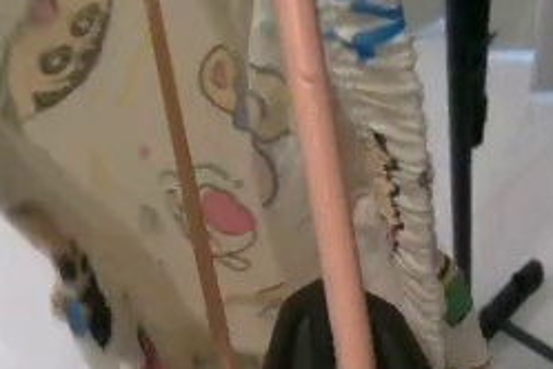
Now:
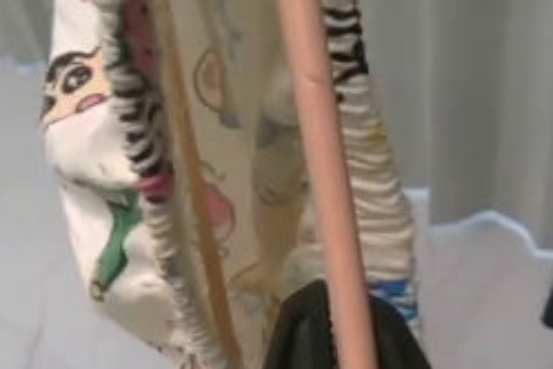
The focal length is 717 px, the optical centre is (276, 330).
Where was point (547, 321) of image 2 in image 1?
out of view
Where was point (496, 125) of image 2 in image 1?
out of view
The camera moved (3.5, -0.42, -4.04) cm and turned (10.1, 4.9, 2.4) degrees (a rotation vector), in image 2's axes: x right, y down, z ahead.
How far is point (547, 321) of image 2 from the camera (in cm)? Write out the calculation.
Match in image 1: out of view, so can't triangulate
Depth by eye ≈ 88.7 cm
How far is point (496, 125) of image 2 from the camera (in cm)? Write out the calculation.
Match in image 1: out of view, so can't triangulate
Depth by eye ≈ 141.9 cm
